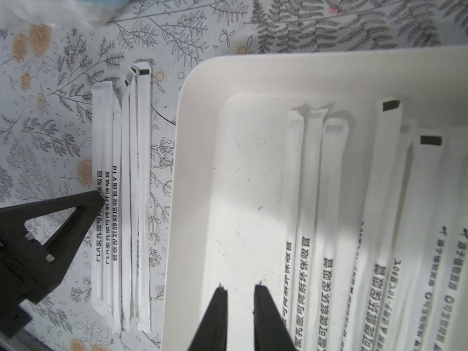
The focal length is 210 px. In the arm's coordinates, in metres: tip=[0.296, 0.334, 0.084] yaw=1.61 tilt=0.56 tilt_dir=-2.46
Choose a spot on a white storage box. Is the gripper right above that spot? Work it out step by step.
White storage box: pixel (460, 85)
Going straight down, the gripper lands at: (271, 250)
Gap right in the image ~ 0.097 m
Gap up in the image ~ 0.095 m
Image right, in the arm's axes = (cos(yaw), sin(yaw)) = (cos(1.61), sin(1.61)) = (-0.039, 0.999)
Image up, in the arm's axes = (-sin(yaw), cos(yaw)) = (-0.999, -0.039)
Move = gap right * image right + gap up * image up = 0.097 * (-0.039, 0.999) + 0.095 * (-0.999, -0.039) = (-0.099, 0.093) m
New position = tip + move = (0.296, 0.334) + (-0.099, 0.093) = (0.197, 0.427) m
Distance to move = sqrt((-0.099)**2 + 0.093**2) = 0.136 m
Lined up (within 0.02 m)? 0.136 >= 0.02, so no
